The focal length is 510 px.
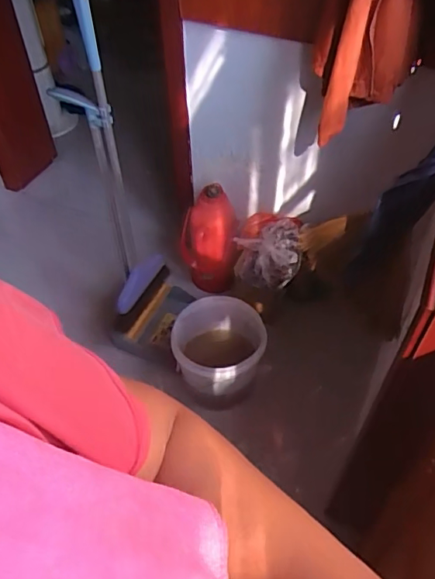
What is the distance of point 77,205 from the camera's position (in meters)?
2.077

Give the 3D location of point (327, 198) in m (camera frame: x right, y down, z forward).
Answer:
(0.333, -0.274, 1.536)

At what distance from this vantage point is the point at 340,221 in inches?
47.13

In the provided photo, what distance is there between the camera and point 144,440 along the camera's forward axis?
1.091ft

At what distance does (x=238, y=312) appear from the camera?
1.469m

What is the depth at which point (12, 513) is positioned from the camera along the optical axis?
0.665ft

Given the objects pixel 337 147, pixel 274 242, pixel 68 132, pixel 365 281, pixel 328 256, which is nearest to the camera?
pixel 365 281

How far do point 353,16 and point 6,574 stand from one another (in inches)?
41.29

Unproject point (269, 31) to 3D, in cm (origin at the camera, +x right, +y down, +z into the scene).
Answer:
(13.4, -66.1, 130.8)

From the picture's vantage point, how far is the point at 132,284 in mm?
1561

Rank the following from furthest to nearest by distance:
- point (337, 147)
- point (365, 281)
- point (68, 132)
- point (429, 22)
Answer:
point (68, 132) → point (337, 147) → point (365, 281) → point (429, 22)

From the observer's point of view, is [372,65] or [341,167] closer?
[372,65]

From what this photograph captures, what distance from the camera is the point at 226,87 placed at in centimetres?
138.9

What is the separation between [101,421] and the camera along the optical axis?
0.977 feet

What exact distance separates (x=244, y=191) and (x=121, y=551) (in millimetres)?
1486

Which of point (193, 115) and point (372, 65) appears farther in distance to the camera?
point (193, 115)

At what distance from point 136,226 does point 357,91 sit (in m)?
1.190

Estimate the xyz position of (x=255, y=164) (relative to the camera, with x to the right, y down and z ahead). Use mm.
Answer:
(115, -377, 1545)

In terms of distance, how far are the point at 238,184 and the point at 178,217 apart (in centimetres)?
39.9

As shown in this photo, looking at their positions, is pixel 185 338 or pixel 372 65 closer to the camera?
pixel 372 65

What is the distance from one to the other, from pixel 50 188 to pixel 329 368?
131.0cm

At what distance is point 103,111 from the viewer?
109.6 centimetres

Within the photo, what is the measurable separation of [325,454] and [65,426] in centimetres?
140.1
